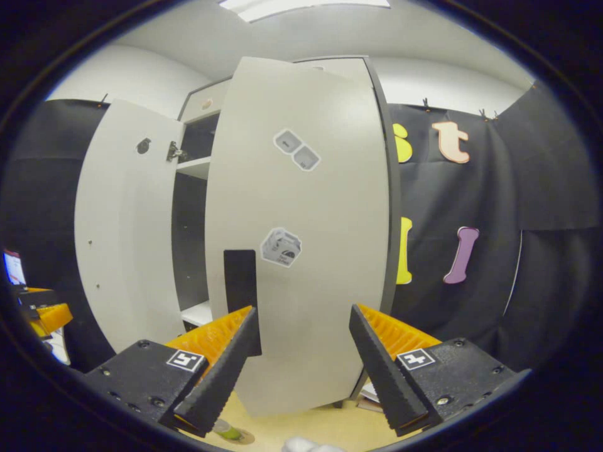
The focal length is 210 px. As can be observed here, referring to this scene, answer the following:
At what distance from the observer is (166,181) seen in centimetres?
40.3

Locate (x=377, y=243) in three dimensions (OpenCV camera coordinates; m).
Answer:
(0.111, 0.028, 0.277)

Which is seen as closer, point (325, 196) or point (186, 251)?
point (325, 196)

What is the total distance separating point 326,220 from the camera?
0.279 meters

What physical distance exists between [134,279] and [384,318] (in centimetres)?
47.2

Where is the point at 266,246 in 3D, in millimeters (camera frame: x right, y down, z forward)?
(-50, 33, 279)

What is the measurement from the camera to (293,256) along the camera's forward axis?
11.01 inches

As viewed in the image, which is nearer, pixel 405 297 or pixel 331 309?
pixel 331 309

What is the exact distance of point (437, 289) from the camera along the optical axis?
2.271 feet

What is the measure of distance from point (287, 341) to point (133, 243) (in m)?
0.386

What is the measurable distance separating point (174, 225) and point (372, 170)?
473 millimetres

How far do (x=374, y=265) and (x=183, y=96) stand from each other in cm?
70.4

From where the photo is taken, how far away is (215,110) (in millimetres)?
392

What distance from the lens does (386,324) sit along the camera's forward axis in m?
0.106

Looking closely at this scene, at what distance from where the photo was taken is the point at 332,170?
0.917ft

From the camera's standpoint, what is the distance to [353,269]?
27.8 cm

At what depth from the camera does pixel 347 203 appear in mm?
279

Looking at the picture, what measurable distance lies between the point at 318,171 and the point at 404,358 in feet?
0.880

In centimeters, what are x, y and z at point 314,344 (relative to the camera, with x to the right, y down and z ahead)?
(2.3, 22.3, 28.1)

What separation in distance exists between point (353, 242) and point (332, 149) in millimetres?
160

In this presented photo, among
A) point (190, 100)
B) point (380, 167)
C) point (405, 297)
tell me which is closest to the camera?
point (380, 167)

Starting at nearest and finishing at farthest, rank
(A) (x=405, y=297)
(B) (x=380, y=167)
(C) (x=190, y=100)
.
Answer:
(B) (x=380, y=167)
(C) (x=190, y=100)
(A) (x=405, y=297)
